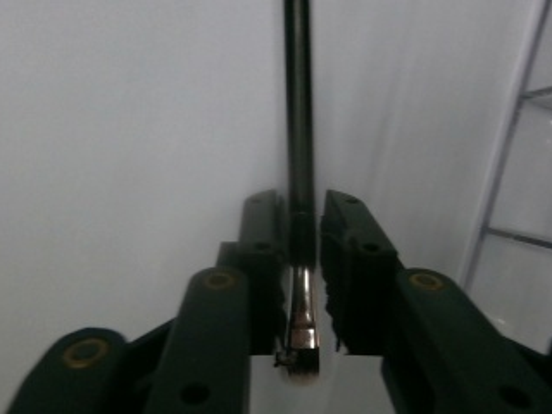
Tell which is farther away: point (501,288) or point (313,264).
My answer is point (501,288).
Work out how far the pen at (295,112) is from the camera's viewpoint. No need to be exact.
The depth is 4 inches.
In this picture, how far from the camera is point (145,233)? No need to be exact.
Maybe 4 inches.
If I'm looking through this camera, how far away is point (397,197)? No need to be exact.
Depth: 4 inches.
